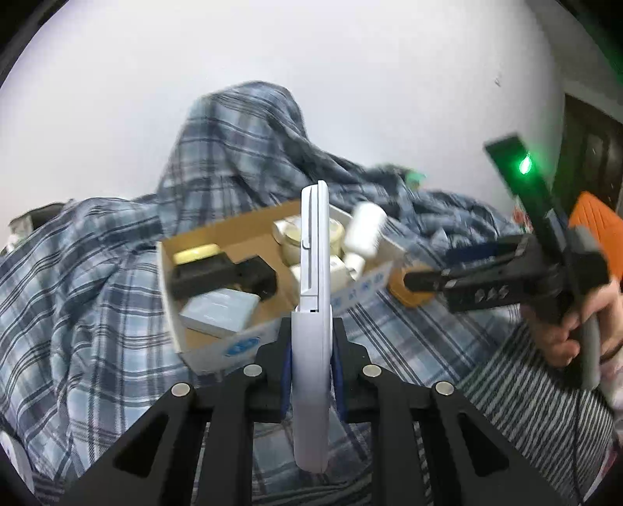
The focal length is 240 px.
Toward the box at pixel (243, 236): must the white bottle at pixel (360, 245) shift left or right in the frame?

Left

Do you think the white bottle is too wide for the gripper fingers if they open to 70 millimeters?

No

